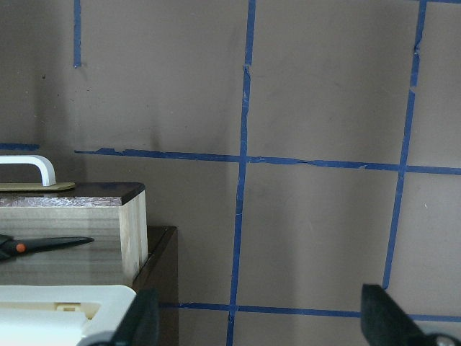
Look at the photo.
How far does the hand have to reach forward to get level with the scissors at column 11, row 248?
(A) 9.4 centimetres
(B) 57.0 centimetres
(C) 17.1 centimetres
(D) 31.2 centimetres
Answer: (C)
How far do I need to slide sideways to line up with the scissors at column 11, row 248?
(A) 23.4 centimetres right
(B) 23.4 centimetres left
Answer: (B)
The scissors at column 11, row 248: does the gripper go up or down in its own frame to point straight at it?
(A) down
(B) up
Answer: (A)
